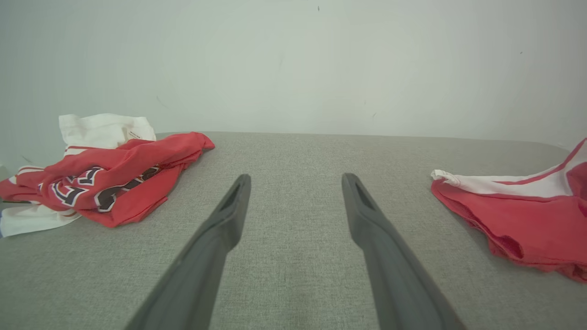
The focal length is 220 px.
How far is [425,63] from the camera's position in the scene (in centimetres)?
57.5

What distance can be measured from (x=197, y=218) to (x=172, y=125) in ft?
1.568

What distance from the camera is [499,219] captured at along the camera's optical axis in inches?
9.45

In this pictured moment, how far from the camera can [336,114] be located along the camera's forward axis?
63.4 cm

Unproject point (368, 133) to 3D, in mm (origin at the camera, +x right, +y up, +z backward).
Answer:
(227, 123, -666)

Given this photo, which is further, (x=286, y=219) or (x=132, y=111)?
(x=132, y=111)

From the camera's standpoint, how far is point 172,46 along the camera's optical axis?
1.735 ft

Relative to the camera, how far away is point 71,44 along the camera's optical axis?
0.511 metres

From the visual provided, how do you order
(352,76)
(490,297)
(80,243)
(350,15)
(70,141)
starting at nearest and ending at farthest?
(490,297), (80,243), (70,141), (350,15), (352,76)

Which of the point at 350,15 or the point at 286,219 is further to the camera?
the point at 350,15

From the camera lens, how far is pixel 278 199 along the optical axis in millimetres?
277

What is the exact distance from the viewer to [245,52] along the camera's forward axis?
21.45 inches

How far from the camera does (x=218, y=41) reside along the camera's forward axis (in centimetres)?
53.0

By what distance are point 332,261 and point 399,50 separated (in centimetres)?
57.8

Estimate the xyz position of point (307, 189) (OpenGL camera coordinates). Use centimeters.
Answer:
(1.9, -1.9, -29.5)

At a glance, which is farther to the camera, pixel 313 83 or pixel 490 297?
pixel 313 83

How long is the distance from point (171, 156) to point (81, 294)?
165mm

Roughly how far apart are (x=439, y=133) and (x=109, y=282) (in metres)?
0.816

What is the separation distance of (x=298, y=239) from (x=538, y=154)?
1.894 ft

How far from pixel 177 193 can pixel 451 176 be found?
36.4cm

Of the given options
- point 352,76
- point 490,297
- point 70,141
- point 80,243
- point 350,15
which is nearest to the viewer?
point 490,297

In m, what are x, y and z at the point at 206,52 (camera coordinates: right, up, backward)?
(-0.212, 0.299, -0.540)

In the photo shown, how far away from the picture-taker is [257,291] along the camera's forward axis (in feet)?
0.623
